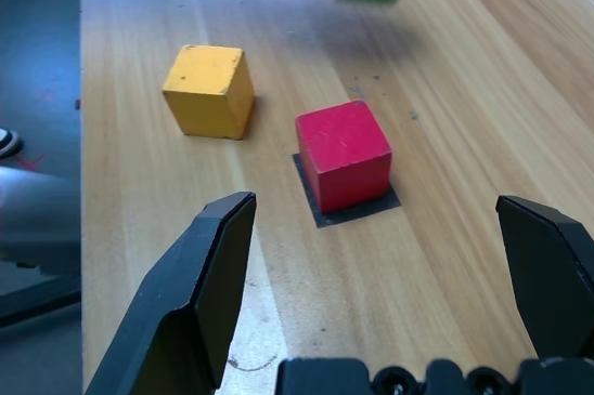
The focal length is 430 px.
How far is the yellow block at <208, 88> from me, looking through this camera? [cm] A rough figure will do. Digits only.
24
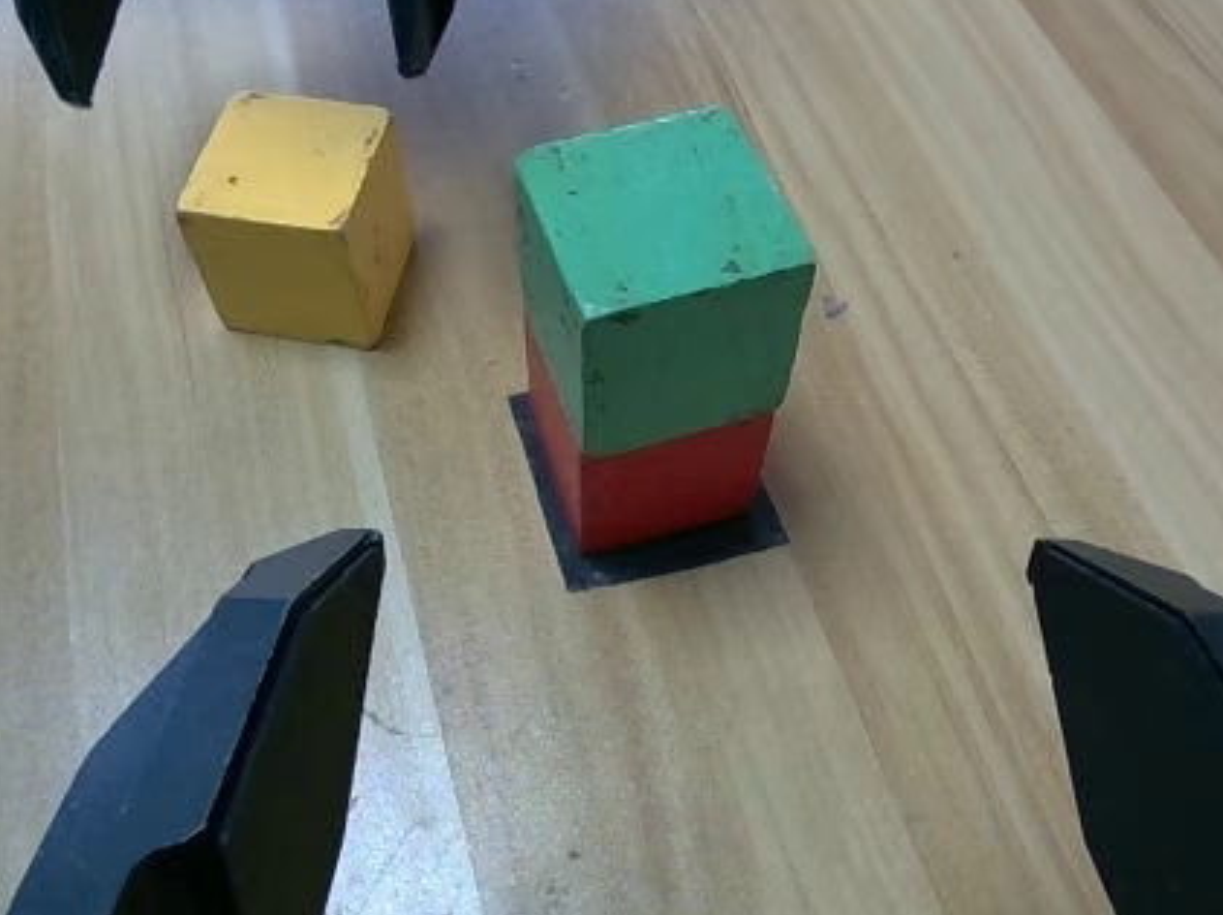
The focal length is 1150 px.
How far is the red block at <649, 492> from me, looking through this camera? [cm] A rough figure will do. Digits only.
23
